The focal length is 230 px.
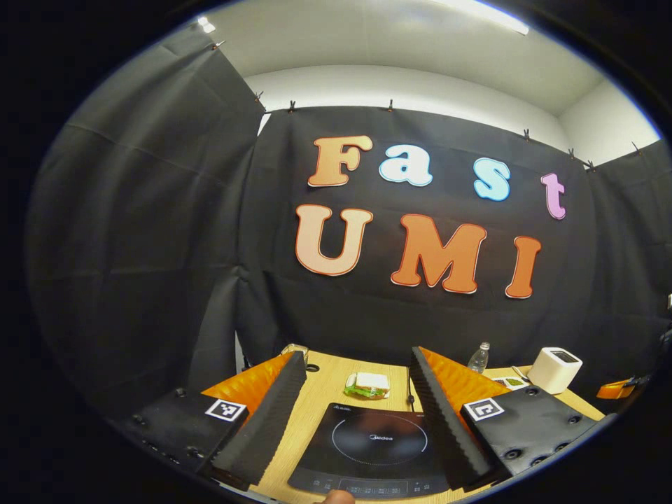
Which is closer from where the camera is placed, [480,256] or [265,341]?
[480,256]

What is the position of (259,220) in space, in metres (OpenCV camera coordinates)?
(-0.348, -0.159, 0.963)

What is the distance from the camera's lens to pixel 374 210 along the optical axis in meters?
0.835

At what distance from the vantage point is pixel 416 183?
31.95 inches

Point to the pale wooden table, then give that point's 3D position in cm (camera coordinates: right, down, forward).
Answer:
(327,381), at (-3.6, 44.4, 57.2)

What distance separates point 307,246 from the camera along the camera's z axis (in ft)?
2.905

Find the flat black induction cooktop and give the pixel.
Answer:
(372, 447)

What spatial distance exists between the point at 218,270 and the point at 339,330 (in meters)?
0.579

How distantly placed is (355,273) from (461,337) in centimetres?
51.5

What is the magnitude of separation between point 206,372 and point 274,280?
1.842 ft

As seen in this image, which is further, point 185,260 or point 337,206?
point 337,206

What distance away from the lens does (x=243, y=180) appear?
0.996 meters

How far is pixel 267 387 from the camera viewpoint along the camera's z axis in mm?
88

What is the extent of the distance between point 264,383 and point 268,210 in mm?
948

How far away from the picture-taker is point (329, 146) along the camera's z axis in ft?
3.011

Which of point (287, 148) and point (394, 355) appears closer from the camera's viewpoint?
point (394, 355)

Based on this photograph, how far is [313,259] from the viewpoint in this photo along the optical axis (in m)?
0.875

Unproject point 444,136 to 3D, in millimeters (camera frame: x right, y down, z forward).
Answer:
(482, -606, 804)

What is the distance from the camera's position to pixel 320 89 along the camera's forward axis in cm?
106.0
